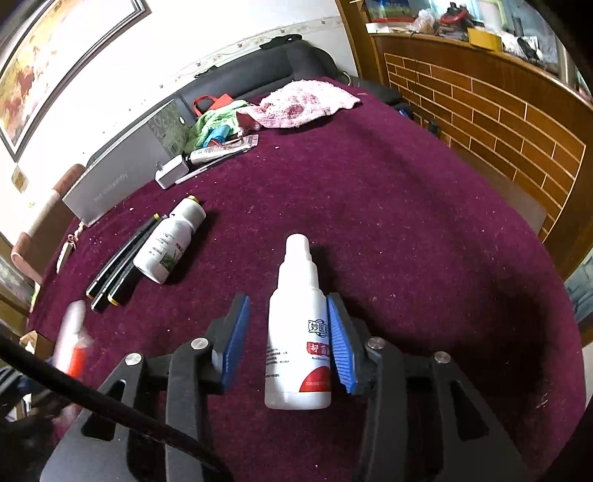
camera range to the spot at (462, 267) (inches)	4.1
viewer distance to the spot at (424, 258) (inches)	4.6
viewer distance to the spot at (212, 178) (inches)	10.4
the spot at (268, 208) distance from lens (inches)	7.6
more remote of the spot at (265, 327) and the spot at (287, 370)	spot at (265, 327)
true distance the spot at (212, 178) to the spot at (424, 258) (inches)	9.5
